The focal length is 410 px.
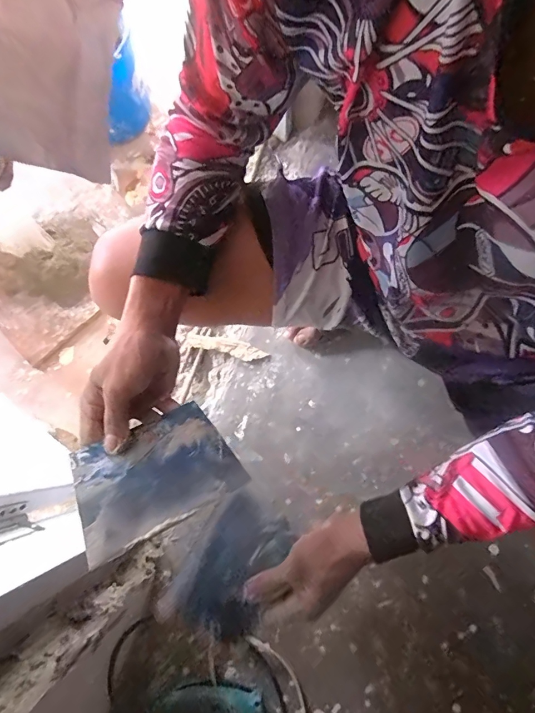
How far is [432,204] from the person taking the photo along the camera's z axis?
27.2 cm

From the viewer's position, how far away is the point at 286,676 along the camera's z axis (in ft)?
2.107

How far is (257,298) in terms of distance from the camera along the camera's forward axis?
473mm

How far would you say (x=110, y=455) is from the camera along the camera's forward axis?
37.0 centimetres

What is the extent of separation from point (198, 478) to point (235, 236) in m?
0.255

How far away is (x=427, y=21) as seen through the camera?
198 mm

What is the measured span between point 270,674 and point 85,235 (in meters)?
1.044

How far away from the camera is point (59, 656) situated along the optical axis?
0.393 meters

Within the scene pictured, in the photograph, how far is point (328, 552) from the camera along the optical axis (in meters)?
0.396

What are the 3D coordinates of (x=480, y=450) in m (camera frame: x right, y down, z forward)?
(0.205, 0.090, 0.389)

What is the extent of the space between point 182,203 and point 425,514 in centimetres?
37.3

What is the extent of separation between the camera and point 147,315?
37.2 cm

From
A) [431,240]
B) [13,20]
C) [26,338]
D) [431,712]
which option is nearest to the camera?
[13,20]

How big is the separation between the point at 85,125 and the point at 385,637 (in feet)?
2.553

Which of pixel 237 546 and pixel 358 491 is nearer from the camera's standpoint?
pixel 237 546

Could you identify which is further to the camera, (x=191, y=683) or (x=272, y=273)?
(x=191, y=683)

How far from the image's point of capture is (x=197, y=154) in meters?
0.390

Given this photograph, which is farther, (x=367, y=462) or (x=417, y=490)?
(x=367, y=462)

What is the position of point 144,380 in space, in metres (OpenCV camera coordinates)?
(-0.112, 0.022, 0.371)

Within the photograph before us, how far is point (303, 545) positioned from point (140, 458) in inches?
7.28

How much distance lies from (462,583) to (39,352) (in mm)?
1042

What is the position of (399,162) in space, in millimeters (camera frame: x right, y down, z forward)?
(90, -133, 277)

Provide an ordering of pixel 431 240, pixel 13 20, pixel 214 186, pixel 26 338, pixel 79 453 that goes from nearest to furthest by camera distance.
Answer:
pixel 13 20, pixel 431 240, pixel 79 453, pixel 214 186, pixel 26 338
